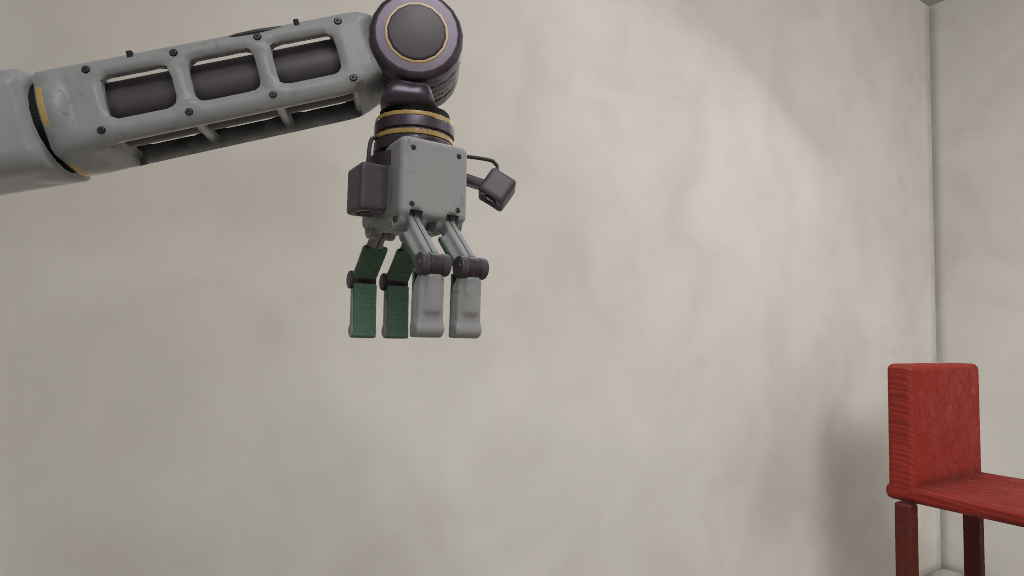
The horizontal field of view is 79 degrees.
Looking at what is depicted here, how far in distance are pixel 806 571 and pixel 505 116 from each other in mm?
1972

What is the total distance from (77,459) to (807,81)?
102.45 inches

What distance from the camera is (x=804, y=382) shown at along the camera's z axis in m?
2.34

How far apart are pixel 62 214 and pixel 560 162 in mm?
1146

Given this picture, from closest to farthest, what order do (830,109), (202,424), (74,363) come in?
(74,363), (202,424), (830,109)

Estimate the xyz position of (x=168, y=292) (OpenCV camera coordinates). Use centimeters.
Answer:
(-65.4, 0.9, 118.6)

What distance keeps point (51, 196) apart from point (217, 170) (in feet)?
0.91

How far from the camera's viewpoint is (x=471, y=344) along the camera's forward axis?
5.085 ft

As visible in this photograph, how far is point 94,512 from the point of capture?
1107 mm

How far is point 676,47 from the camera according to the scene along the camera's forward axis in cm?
202.6

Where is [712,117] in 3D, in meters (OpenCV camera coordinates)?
(0.680, -0.578, 2.112)

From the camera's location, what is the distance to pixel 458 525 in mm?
1507

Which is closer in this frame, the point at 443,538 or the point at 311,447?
the point at 311,447

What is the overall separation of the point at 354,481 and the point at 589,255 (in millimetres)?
871

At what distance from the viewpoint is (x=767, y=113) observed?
2.29 meters

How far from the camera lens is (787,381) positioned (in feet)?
7.49

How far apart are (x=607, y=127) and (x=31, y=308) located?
4.731ft

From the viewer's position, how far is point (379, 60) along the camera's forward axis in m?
0.47

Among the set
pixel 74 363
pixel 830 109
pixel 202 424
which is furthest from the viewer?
pixel 830 109

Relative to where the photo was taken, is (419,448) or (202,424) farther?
(419,448)

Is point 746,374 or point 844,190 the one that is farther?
point 844,190

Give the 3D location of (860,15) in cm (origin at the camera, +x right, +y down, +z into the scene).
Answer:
(151.2, -118.2, 270.2)

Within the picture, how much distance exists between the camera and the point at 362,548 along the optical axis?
1.37 metres
